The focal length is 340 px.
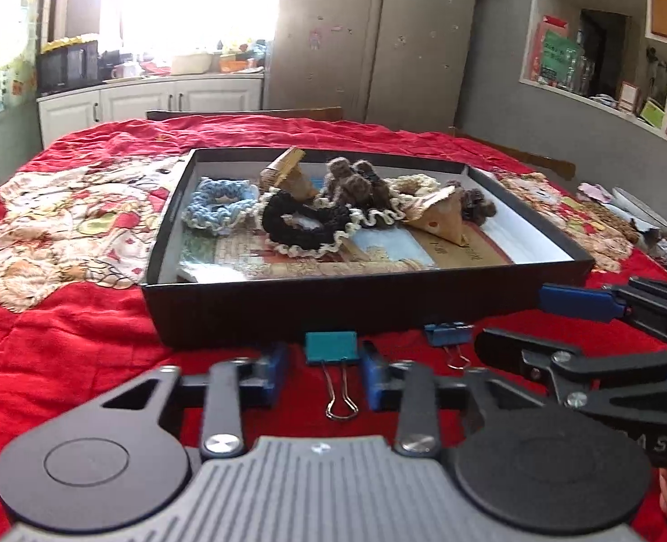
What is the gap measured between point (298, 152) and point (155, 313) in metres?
0.176

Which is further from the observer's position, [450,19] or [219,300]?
[450,19]

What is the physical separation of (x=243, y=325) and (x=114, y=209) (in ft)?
0.669

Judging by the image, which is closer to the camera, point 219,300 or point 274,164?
point 219,300

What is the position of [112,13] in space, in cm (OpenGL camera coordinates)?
(-137.4, 162.3, -128.0)

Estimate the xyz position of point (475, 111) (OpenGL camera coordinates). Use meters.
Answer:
(0.693, 0.765, -1.388)

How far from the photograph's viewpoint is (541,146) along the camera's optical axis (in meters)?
1.064

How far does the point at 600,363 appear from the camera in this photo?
0.091 m

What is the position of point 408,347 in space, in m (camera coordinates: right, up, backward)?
(0.041, -0.042, -0.179)

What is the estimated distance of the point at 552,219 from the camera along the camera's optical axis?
38.9cm

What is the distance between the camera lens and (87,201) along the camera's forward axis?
0.265 metres

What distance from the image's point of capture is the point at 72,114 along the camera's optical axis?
128.5 centimetres

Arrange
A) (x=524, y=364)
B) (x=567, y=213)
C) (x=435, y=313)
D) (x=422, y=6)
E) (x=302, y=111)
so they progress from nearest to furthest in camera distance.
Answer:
(x=524, y=364) → (x=435, y=313) → (x=567, y=213) → (x=302, y=111) → (x=422, y=6)

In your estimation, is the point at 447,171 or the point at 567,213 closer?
the point at 447,171

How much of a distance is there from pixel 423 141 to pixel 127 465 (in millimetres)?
655

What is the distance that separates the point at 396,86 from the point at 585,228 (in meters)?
1.210

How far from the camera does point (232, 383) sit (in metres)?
0.086

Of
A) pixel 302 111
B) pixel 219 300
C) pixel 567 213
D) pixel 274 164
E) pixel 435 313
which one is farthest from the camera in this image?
pixel 302 111

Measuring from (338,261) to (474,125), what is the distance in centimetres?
154.2

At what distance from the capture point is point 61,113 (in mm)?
1255

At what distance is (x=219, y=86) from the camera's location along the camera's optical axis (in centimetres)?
146.4

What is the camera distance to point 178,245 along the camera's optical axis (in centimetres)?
20.4

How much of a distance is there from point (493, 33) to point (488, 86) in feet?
0.926
